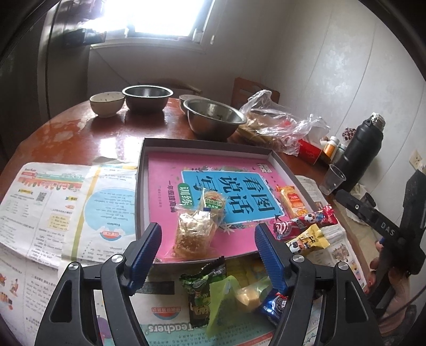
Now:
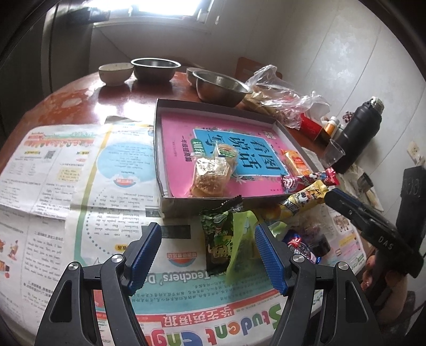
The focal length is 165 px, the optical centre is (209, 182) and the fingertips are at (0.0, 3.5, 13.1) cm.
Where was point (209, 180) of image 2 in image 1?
[191, 239]
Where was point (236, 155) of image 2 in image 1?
[223, 204]
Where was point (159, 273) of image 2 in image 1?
[144, 324]
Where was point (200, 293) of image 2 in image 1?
[183, 342]
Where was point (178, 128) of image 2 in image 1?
[165, 171]
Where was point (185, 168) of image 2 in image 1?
[169, 221]
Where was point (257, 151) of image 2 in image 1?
[250, 190]
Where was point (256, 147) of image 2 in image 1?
[249, 185]
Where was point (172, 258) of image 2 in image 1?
[156, 311]
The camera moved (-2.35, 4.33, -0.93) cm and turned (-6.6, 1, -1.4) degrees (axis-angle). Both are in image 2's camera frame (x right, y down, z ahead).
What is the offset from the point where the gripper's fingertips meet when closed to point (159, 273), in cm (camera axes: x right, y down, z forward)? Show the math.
In image 1: (144, 324)
Lens distortion: too large to triangulate
Depth ≈ 13.5 cm
Right of the camera ≈ -4.8 cm
Down from the camera ≈ 8.7 cm
Offset = (right, down, depth) - fingertips = (-4.8, 8.7, 13.5) - (0.0, 3.5, 13.1) = (-4.8, 5.2, 0.4) cm
Between the fingers? no
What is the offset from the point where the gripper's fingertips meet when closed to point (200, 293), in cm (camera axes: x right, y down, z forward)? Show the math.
In image 1: (183, 342)
Lens distortion: too large to triangulate
Depth ≈ 13.4 cm
Right of the camera ≈ -0.9 cm
Down from the camera ≈ 10.8 cm
Offset = (right, down, depth) - fingertips = (-0.9, 10.8, 13.4) - (0.0, 3.5, 13.1) = (-0.9, 7.3, 0.3) cm
Between the fingers? no
